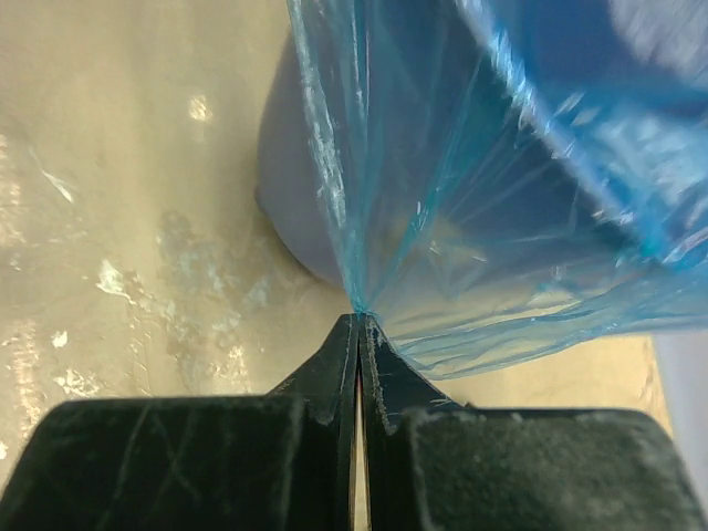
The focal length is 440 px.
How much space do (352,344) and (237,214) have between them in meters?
0.255

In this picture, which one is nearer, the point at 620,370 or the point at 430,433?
the point at 430,433

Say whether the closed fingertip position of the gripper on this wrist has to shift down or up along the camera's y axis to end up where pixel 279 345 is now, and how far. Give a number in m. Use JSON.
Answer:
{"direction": "down", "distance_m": 0.039}

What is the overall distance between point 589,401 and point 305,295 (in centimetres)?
33.7

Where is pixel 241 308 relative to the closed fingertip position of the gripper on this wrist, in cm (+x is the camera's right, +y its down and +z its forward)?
(-9.1, 0.9, 18.1)

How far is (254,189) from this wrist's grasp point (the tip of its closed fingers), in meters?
0.230

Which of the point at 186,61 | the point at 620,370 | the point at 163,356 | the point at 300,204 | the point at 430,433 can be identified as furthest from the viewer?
the point at 620,370

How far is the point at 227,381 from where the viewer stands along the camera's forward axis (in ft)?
1.045

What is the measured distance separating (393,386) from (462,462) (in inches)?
2.18

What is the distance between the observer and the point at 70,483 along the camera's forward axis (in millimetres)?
30

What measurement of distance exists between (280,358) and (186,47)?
0.846 feet

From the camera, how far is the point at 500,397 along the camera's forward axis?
0.420 m

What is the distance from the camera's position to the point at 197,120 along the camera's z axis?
338mm

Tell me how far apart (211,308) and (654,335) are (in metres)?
0.522

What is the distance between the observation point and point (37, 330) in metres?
0.275

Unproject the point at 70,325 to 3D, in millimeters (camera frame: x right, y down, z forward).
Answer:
(-192, 35, 283)

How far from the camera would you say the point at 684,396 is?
21.18 inches

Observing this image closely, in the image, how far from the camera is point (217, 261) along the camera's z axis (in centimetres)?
32.8

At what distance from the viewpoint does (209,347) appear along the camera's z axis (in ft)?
1.039

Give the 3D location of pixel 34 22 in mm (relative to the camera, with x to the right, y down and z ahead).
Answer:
(-229, -174, 300)

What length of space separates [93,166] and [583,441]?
1.151 feet

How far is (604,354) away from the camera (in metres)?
0.491

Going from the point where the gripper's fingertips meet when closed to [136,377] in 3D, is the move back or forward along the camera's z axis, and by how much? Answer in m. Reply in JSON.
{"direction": "forward", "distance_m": 0.145}

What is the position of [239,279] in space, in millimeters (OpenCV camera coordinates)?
(-94, 5, 333)

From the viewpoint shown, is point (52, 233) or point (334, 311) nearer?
point (52, 233)

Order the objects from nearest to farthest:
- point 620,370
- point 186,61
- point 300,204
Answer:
point 300,204, point 186,61, point 620,370
